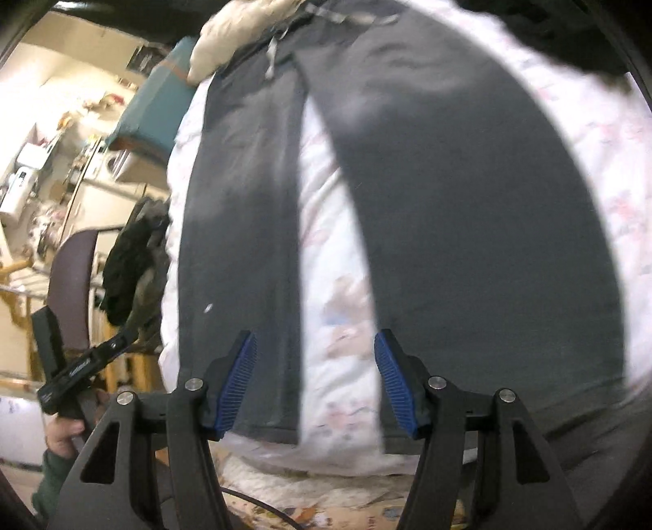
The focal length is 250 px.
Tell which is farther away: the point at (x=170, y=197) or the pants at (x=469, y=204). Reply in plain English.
Probably the point at (x=170, y=197).
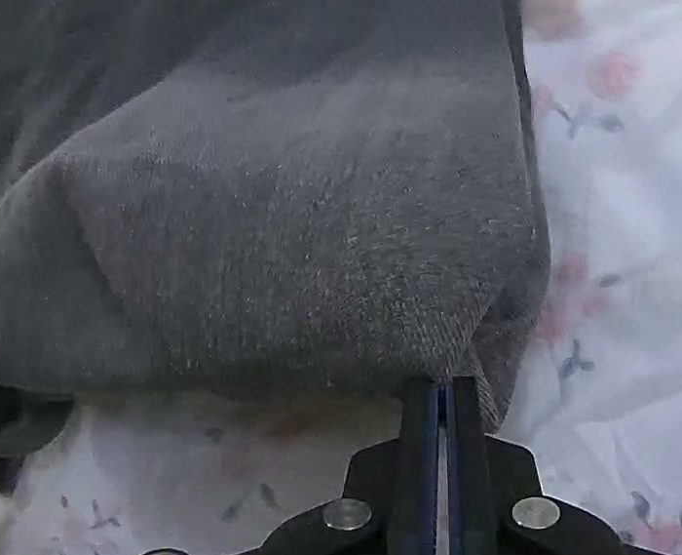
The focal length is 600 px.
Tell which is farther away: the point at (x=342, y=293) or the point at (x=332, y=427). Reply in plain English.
Probably the point at (x=332, y=427).
